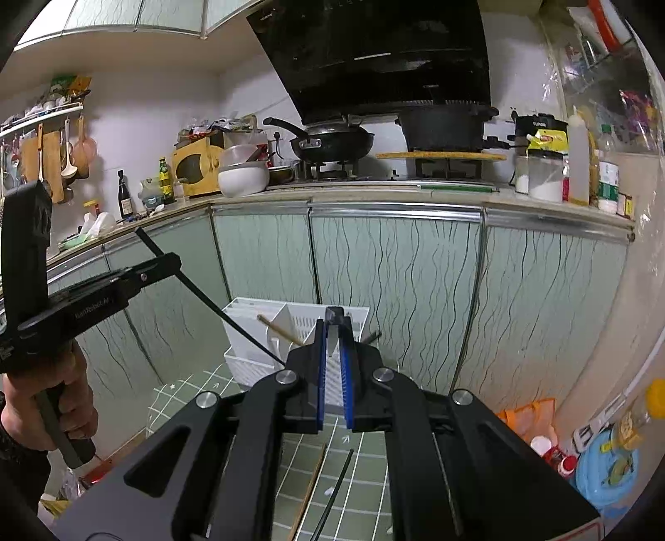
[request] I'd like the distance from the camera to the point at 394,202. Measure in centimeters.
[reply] It's roughly 56.8 cm from the lens.
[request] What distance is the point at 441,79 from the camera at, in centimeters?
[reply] That's 71.9 cm.
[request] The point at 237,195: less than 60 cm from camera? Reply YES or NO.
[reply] NO
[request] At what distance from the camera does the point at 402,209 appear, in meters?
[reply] I'd estimate 0.565 m.
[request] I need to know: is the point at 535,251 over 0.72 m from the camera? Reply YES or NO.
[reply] NO
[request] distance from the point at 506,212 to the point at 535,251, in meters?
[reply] Roughly 0.114 m.
